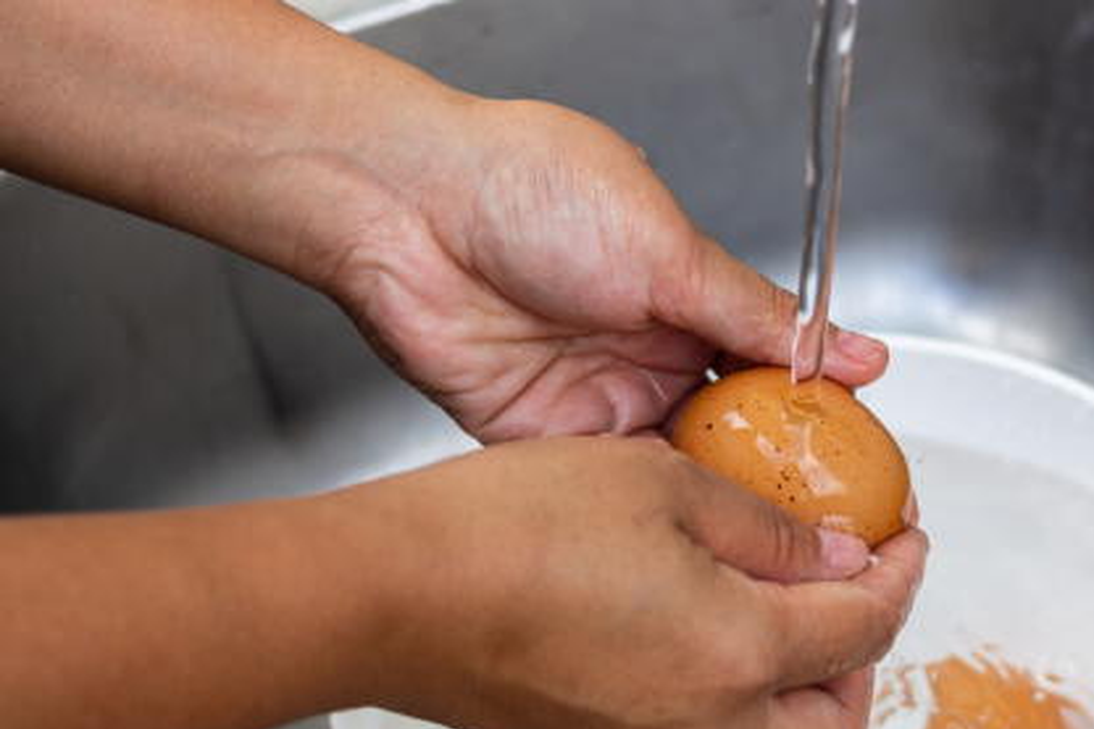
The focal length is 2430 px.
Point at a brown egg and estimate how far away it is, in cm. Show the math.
Pixel: (800, 451)
Edge pixels: (690, 398), (905, 501)
Size in the image = √((905 − 690)² + (501 − 398)²) = 238 px
Physical size ≈ 5.3 cm
Depth = focal length × physical size ÷ size in the image = 2430 × 5.3 ÷ 238 = 54.1 cm
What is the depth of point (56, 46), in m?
0.552
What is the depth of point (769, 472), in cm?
53.4
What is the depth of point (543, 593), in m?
0.461
